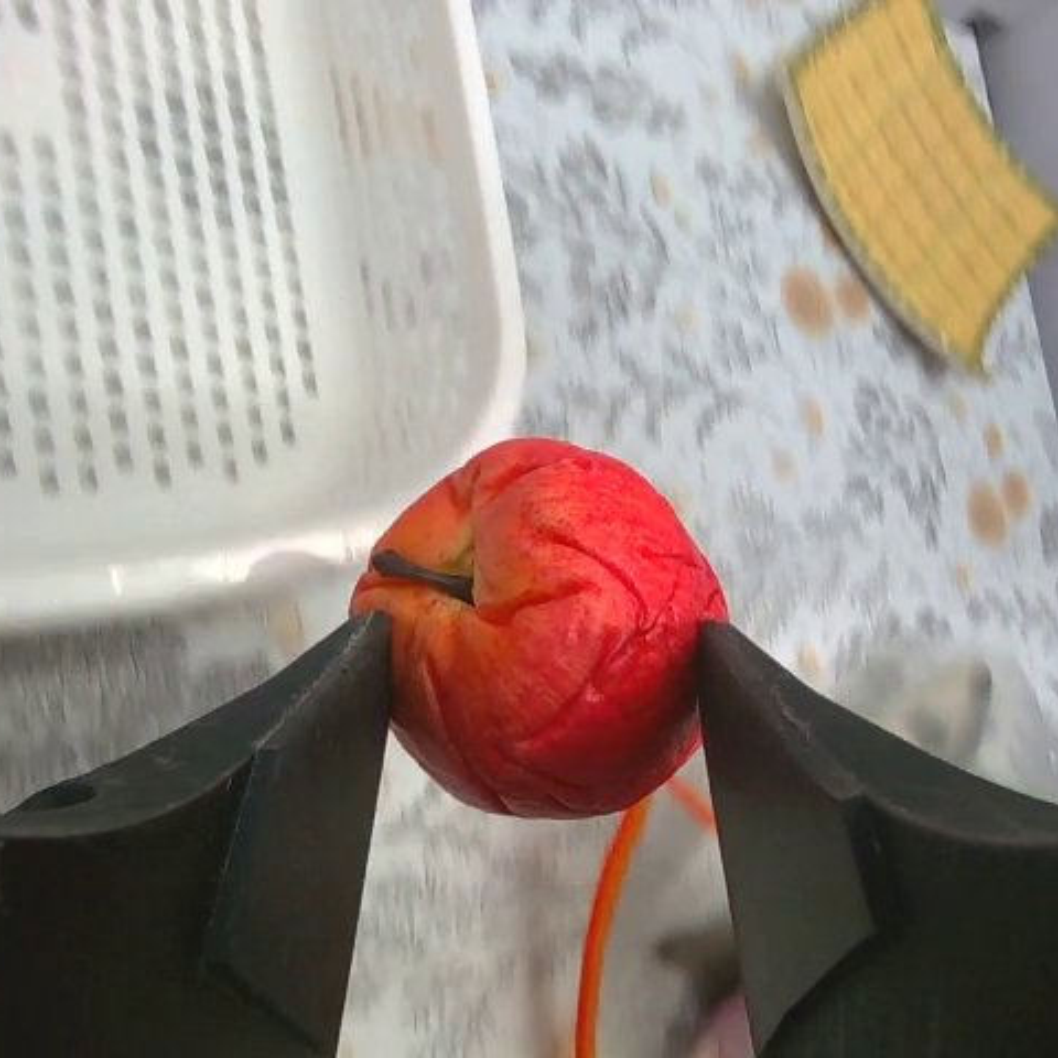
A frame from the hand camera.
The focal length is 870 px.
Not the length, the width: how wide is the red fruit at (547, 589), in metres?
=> 0.06
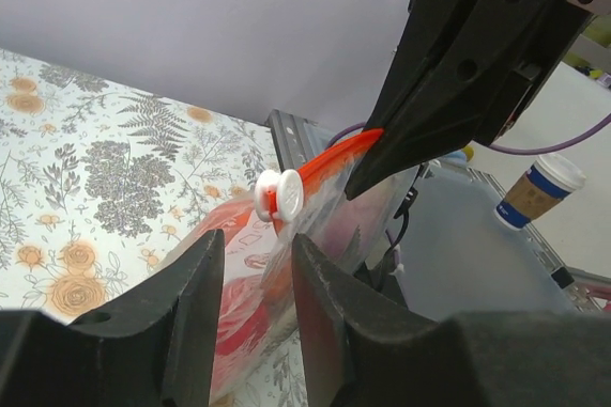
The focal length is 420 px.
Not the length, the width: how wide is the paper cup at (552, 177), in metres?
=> 0.07
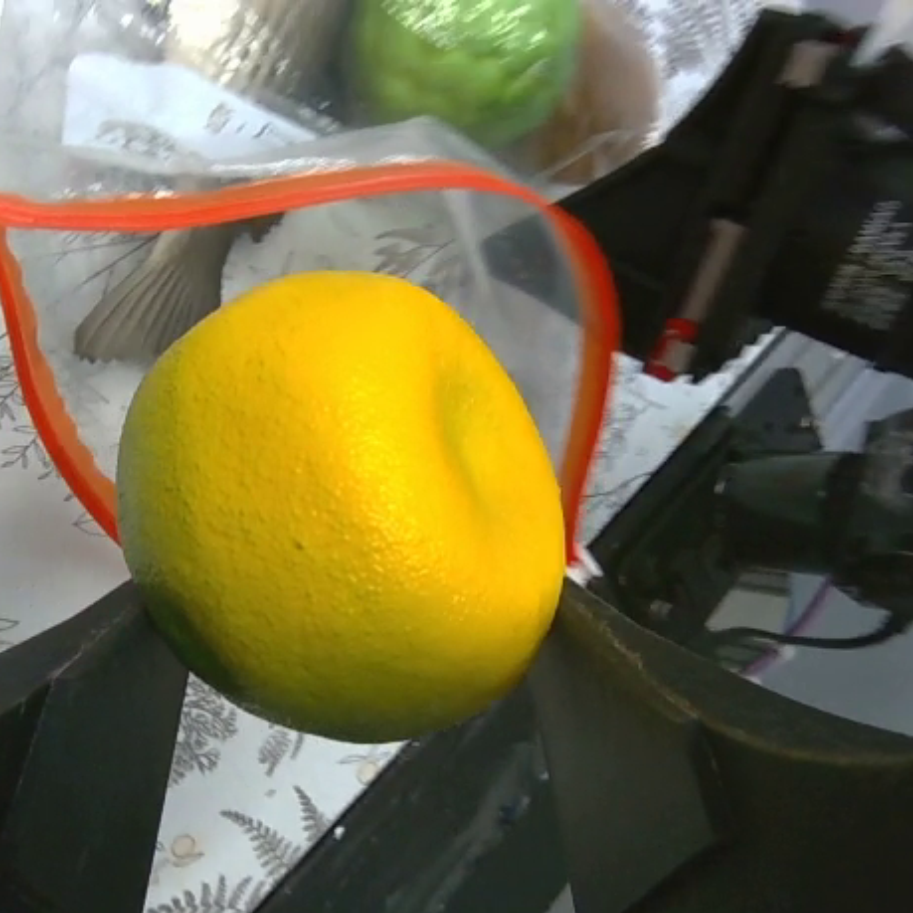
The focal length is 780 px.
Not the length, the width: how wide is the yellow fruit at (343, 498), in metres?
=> 0.07
